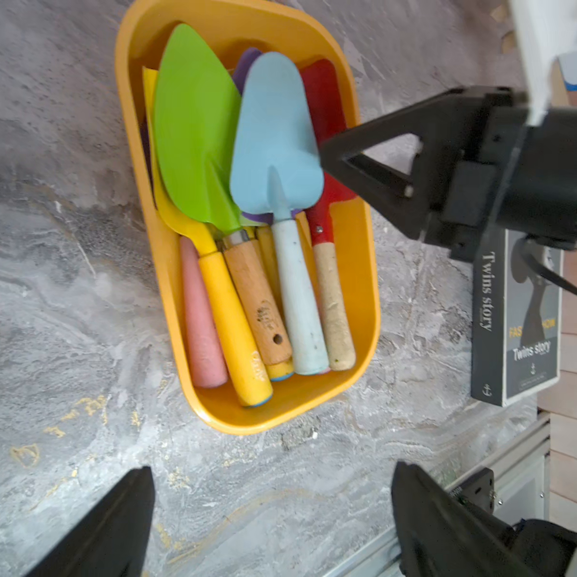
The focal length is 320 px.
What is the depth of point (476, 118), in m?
0.150
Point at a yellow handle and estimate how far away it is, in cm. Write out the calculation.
Position in the image: (238, 343)
Opposite edges: (208, 254), (258, 404)
Apparent size = √((258 − 208)² + (404 − 254)²) = 158 px
Real size ≈ 9.9 cm
Distance = focal length × real size / apparent size = 320 × 9.9 / 158 = 20.1 cm
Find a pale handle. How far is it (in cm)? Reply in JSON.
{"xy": [302, 317], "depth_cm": 22.3}
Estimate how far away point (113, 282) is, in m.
0.219
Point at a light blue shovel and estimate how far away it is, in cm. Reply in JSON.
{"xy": [277, 173], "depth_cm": 21.7}
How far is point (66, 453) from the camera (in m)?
0.210
